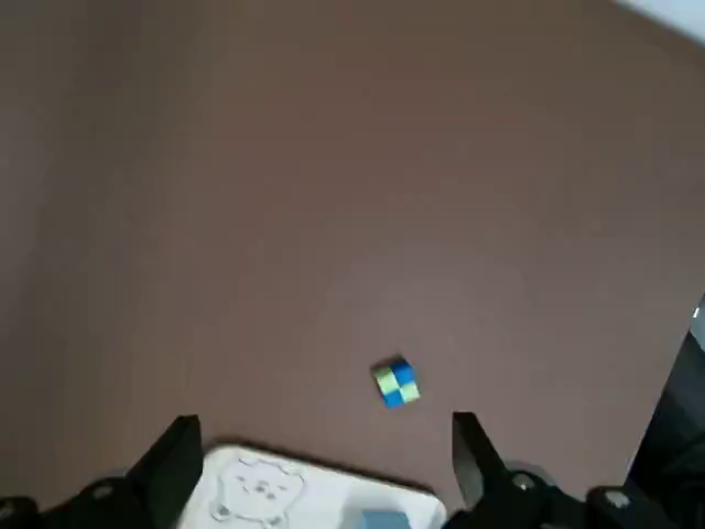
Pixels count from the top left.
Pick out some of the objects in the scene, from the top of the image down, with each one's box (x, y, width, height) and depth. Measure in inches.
blue and yellow checkered cube: [373, 359, 47, 49], 19.1 in
white tray: [178, 445, 268, 84], 19.4 in

